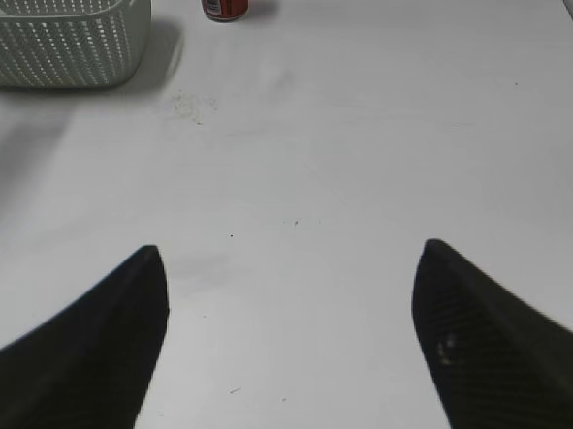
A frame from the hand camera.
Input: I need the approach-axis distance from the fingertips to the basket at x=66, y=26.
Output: 326 mm
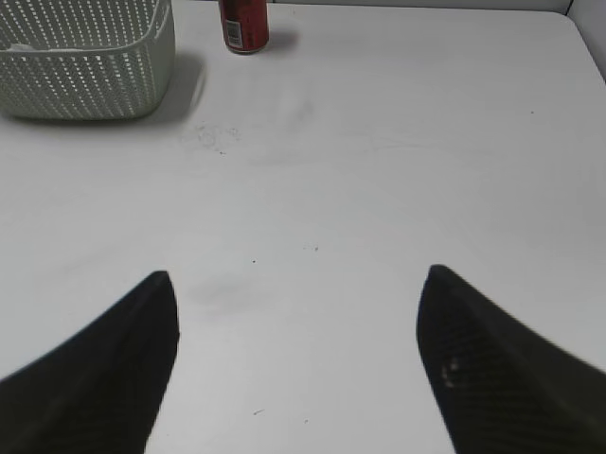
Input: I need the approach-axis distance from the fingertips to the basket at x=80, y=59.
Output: 330 mm
